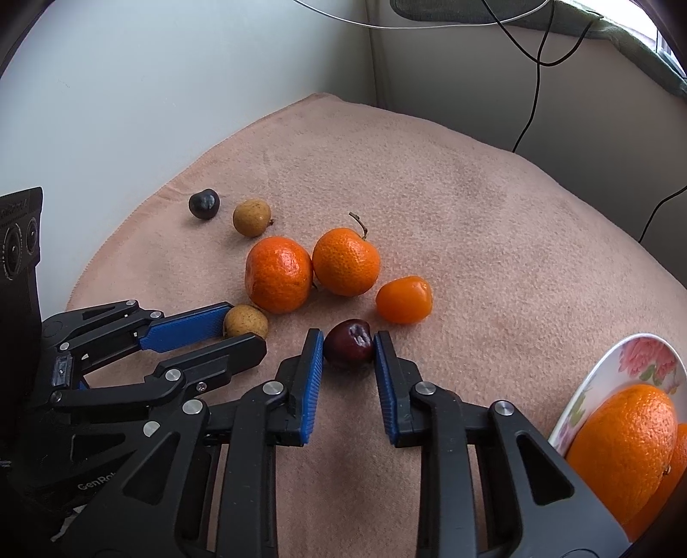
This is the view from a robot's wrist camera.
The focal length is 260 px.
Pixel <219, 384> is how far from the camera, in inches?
3.9 in
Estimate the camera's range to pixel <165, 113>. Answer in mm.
187 mm
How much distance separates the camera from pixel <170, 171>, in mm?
231 mm
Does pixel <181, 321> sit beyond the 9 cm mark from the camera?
Yep
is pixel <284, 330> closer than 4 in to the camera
Nope
